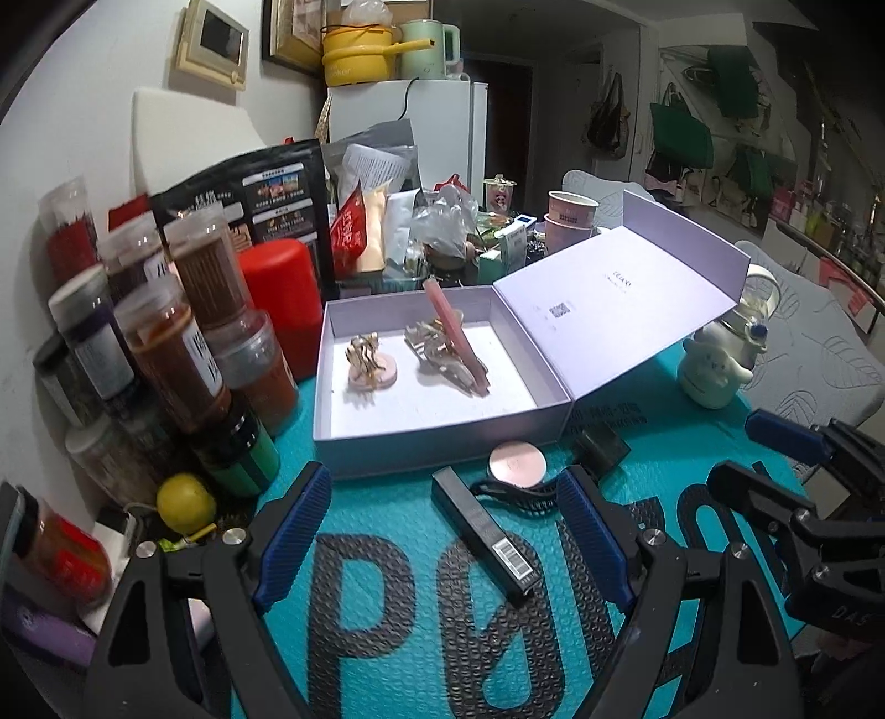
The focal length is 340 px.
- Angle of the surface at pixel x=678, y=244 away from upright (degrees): 10
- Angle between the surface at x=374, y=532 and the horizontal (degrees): 0
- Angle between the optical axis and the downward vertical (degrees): 52
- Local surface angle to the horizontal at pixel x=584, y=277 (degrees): 25
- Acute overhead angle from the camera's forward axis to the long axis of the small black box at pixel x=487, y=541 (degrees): 34
